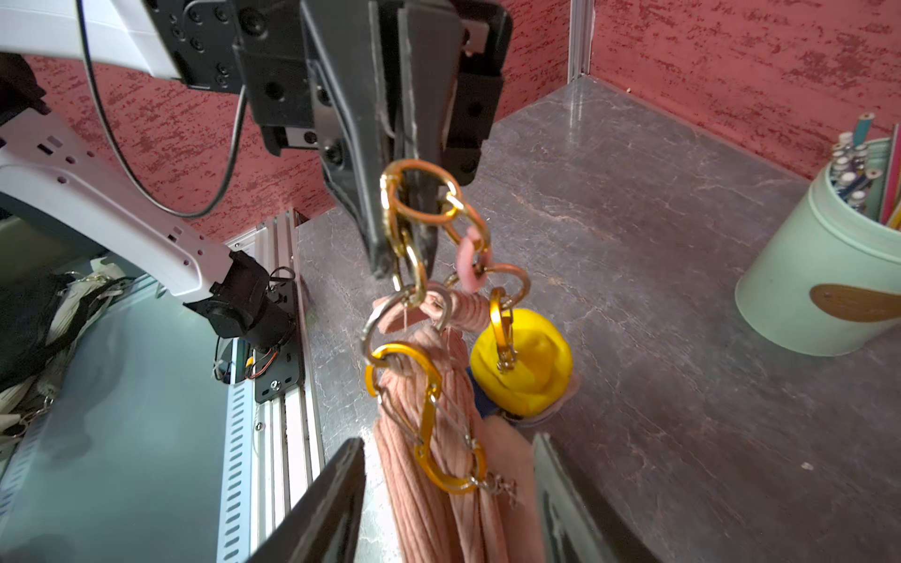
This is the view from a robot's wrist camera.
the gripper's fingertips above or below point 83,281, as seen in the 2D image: Below.
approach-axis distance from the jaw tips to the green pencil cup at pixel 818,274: 17.4 centimetres.
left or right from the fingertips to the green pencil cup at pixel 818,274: Right.
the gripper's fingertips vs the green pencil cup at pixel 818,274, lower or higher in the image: Lower.
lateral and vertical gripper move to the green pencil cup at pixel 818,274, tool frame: 30.8 centimetres to the right, then 2.8 centimetres down.
